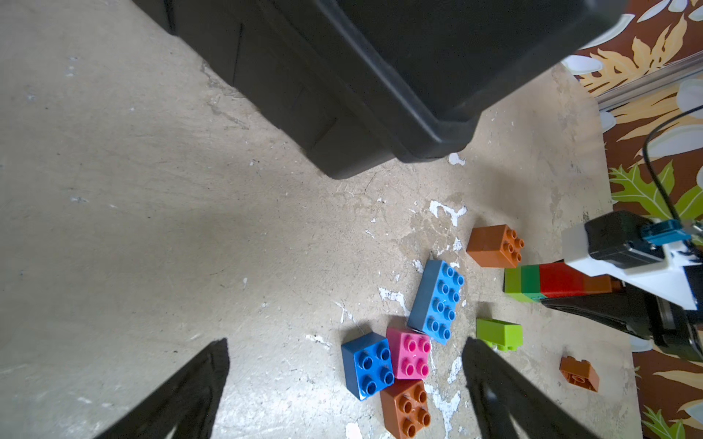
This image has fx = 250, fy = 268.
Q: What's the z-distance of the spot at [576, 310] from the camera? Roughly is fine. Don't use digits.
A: Twenty-six centimetres.
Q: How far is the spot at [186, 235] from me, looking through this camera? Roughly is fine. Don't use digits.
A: Fifteen centimetres.
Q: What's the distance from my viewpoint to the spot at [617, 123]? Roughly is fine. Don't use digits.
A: Sixty-four centimetres.
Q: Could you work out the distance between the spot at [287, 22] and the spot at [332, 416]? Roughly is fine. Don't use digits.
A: Twenty-two centimetres.
